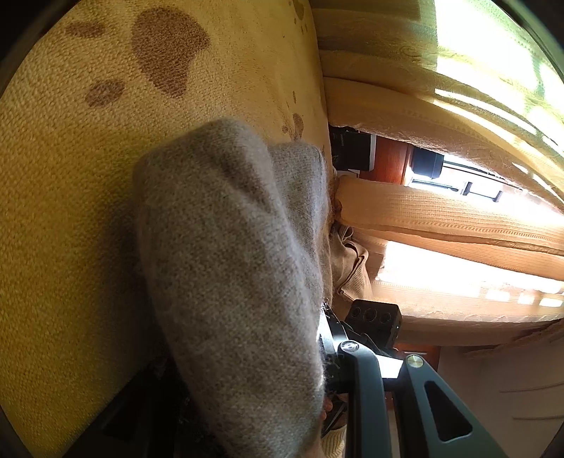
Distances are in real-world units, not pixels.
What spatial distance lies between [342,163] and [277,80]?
0.975ft

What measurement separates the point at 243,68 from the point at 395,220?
1.194 ft

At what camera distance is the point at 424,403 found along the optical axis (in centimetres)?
4.7

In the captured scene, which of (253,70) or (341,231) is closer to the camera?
(253,70)

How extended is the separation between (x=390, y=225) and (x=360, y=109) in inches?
8.73

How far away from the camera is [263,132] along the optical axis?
0.403 feet

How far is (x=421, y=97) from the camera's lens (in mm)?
194

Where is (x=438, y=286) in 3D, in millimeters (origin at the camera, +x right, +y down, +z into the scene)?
(607, 153, 688)

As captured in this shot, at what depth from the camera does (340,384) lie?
7.2cm

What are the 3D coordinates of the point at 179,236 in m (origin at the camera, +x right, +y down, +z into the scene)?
(-0.027, -0.003, 0.052)

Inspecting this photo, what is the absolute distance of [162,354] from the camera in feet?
0.233

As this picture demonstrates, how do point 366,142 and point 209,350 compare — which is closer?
point 209,350

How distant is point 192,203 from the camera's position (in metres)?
0.053

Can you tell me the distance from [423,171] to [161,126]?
42.7 centimetres

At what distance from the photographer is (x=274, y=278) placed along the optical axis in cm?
6.0

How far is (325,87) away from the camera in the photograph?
258mm

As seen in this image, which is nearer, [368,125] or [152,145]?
[152,145]

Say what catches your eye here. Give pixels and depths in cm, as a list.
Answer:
- beige garment (348, 261): 48.7 cm
- grey knit (229, 282): 5.6 cm
